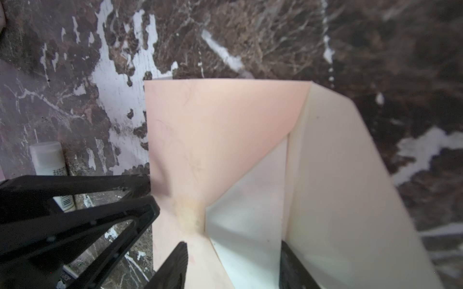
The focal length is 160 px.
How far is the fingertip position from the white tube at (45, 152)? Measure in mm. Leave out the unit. 238
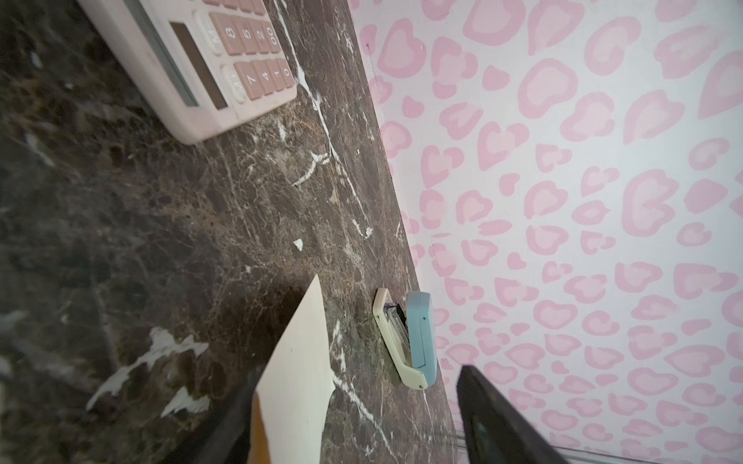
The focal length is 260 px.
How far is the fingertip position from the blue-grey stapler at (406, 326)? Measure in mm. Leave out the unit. 241
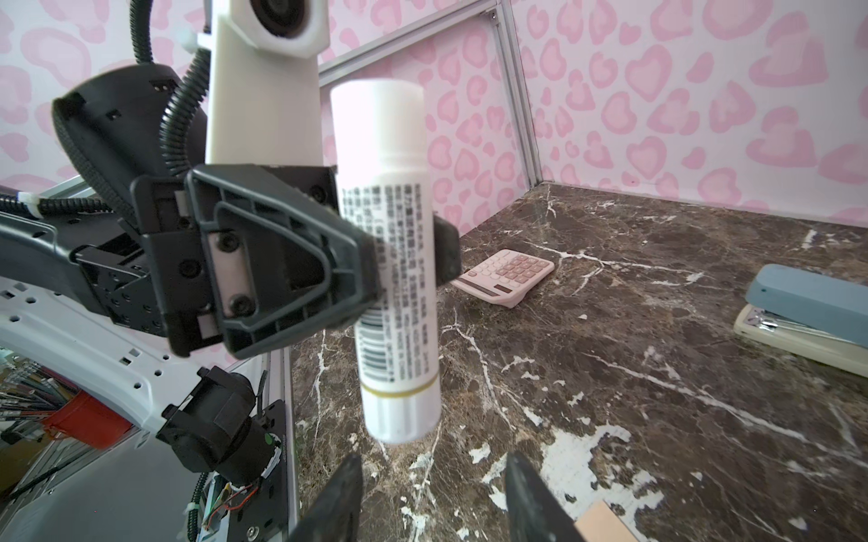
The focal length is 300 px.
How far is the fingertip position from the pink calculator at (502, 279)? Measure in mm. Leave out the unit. 421
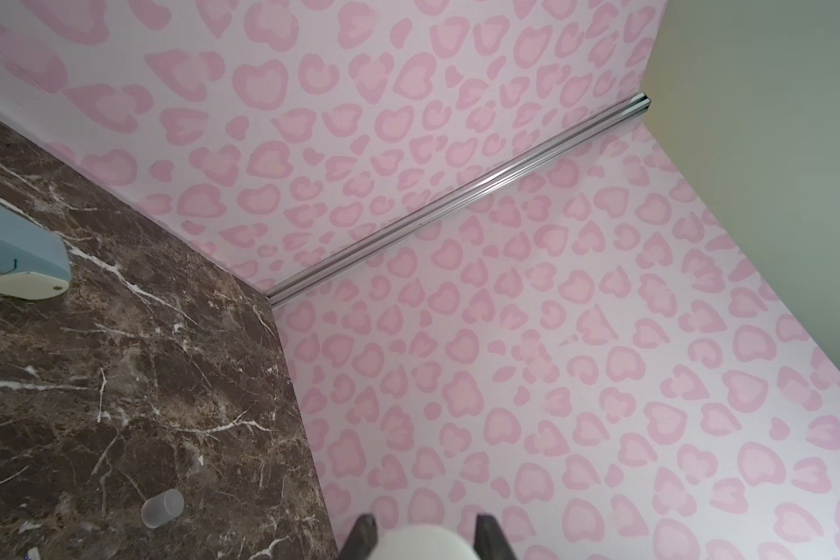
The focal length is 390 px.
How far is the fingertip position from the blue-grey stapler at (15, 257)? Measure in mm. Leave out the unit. 397
